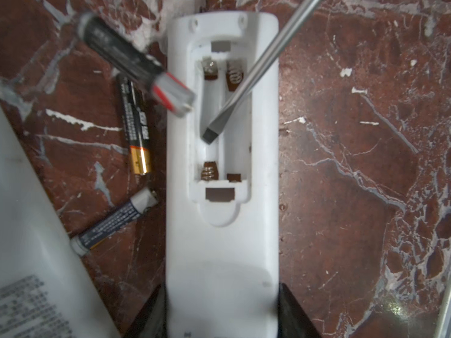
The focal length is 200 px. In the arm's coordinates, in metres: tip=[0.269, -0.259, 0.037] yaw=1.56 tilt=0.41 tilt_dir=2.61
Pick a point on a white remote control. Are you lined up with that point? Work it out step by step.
White remote control: pixel (221, 250)
Going straight down, the gripper lands at: (221, 297)
Offset right in the image: about -0.001 m
Offset up in the image: about 0.026 m
Image right, in the arm's axes = (cos(yaw), sin(yaw)) = (cos(1.56), sin(1.56)) = (0.011, 1.000)
Image up, in the arm's axes = (-sin(yaw), cos(yaw)) = (-1.000, 0.011)
Move = offset right * image right + offset up * image up = -0.001 * (0.011, 1.000) + 0.026 * (-1.000, 0.011) = (-0.026, -0.001) m
Goal = tip + move = (0.269, -0.259) + (-0.026, -0.001) = (0.243, -0.260) m
Length of the move = sqrt((-0.026)^2 + (-0.001)^2) = 0.026 m
Lined up (within 0.02 m)? 0.026 >= 0.02, so no
